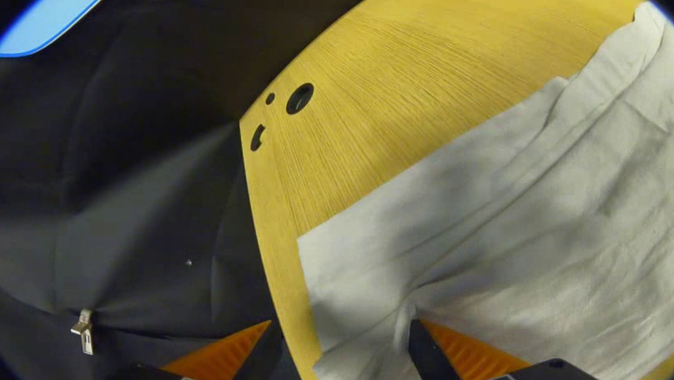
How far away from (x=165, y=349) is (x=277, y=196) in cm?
44.1

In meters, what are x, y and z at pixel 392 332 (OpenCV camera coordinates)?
(0.036, 0.105, 0.149)

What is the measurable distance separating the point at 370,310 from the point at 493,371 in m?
0.11

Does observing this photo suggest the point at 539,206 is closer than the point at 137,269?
Yes

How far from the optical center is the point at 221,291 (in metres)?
0.48

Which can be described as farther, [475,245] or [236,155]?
[236,155]

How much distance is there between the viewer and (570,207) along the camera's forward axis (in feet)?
0.34

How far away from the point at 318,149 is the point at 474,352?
0.26 metres

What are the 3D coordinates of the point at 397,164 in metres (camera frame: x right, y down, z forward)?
(0.048, -0.023, 0.208)

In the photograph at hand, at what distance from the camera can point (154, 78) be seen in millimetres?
292

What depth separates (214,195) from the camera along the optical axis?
0.51m

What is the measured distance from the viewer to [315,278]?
0.22 metres

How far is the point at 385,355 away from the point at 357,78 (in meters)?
0.31

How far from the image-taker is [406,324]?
145 millimetres

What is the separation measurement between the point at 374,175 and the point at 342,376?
0.18 meters

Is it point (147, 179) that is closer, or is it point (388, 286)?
point (388, 286)

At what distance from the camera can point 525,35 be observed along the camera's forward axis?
15.3cm

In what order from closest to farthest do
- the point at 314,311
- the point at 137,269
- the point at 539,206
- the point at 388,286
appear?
1. the point at 539,206
2. the point at 388,286
3. the point at 314,311
4. the point at 137,269

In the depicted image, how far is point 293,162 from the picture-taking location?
0.32 metres

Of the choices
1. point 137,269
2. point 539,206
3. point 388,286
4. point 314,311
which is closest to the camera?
point 539,206

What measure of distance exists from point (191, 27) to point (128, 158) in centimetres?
28.0

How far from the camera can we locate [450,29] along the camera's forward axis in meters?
0.22

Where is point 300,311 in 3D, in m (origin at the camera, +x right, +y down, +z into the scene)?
(-0.034, 0.126, 0.222)
